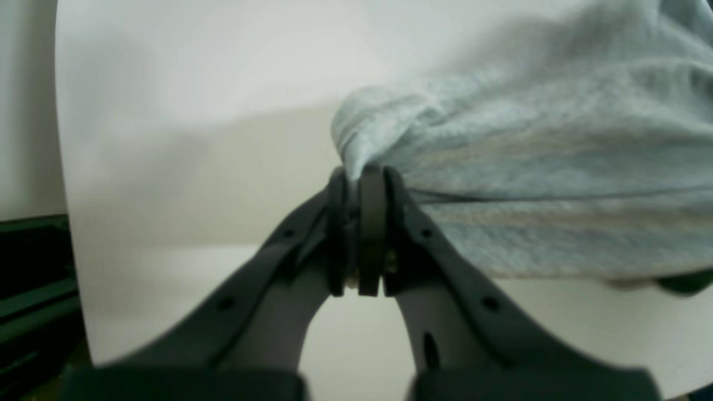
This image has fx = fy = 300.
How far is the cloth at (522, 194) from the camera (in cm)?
16.7
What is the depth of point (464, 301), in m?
0.063
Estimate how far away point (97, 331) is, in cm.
22.4
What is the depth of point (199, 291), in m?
0.217
